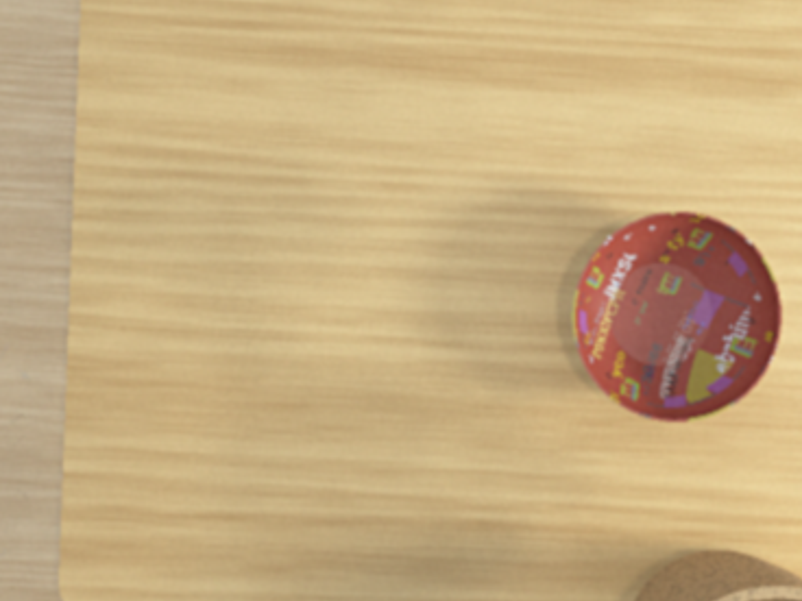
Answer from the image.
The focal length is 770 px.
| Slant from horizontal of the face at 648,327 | 0° |
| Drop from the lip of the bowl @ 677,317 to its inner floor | 2.5 centimetres |
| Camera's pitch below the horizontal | 86° |
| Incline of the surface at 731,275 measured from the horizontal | 45° |
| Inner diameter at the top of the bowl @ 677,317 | 8.4 centimetres |
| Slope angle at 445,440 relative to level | 0° |
